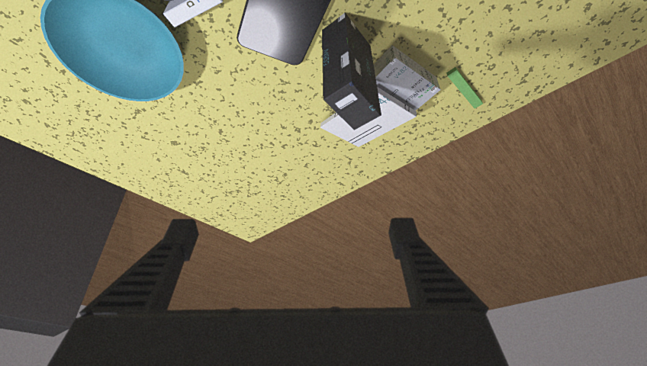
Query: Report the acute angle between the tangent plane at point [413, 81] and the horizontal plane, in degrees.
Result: 0°
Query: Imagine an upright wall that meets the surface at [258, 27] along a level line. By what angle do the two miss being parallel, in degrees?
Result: 90°
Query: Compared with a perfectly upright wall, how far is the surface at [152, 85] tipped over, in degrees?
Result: 42°
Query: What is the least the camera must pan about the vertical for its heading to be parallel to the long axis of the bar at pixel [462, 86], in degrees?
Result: 44°
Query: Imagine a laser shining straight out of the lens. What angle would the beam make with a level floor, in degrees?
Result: 37°
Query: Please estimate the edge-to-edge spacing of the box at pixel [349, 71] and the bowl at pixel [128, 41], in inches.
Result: 5.4 inches
